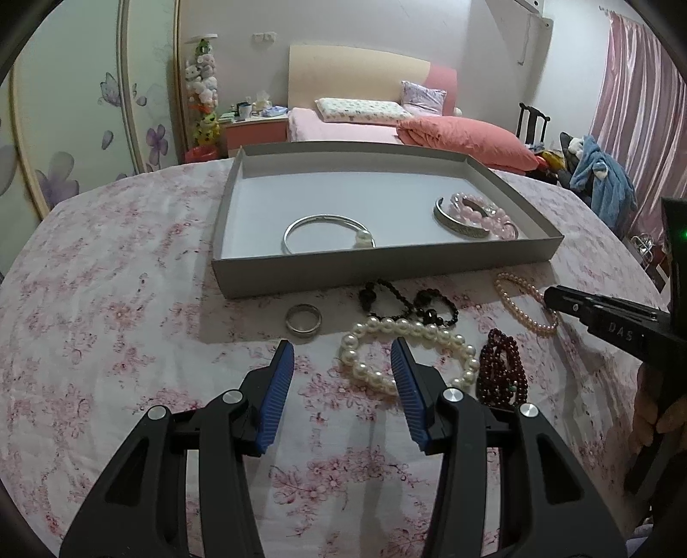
Is the camera closer to pixel x=355, y=341 than to pixel x=474, y=302? Write 1 for yes and 0 for no.
1
Is the camera closer to pixel x=301, y=195 than to pixel x=423, y=136? Write 1 for yes and 0 for no.
1
Is the camera closer to pixel x=290, y=395 than to pixel x=475, y=141? Write 1 for yes and 0 for no.
1
In this photo, does pixel x=442, y=80 lie less than 3800 millimeters from the point the shot was taken from? Write 1 for yes and 0 for no.
1
Please compute the straight-line distance between pixel x=290, y=395 and pixel x=355, y=341. Roughly is fine.
about 47 millimeters
